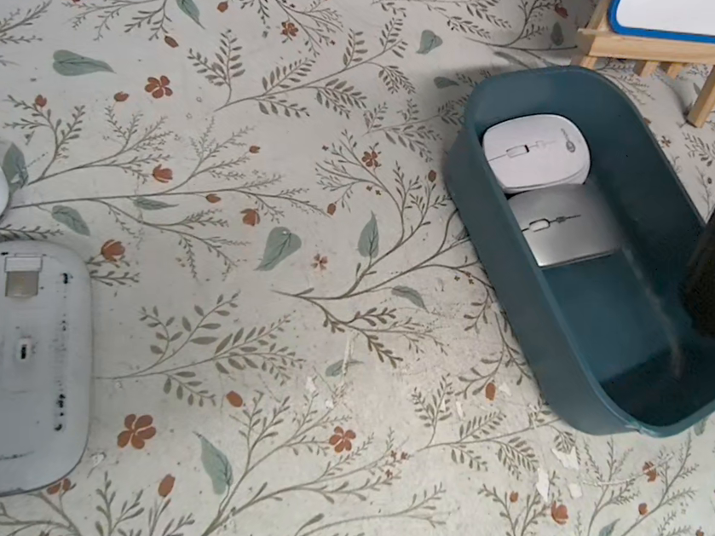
| far object the point at (52, 533) vs the point at (215, 237) | point at (215, 237) |
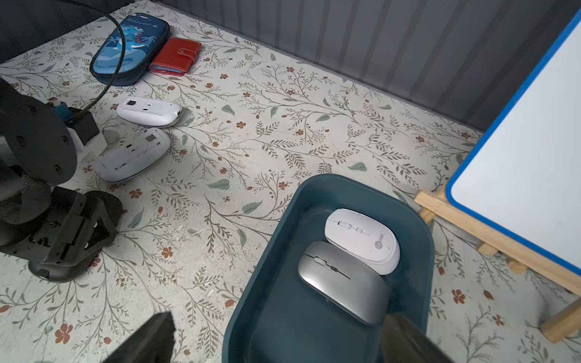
| far object the point at (251, 291) vs the point at (280, 298) | point at (280, 298) |
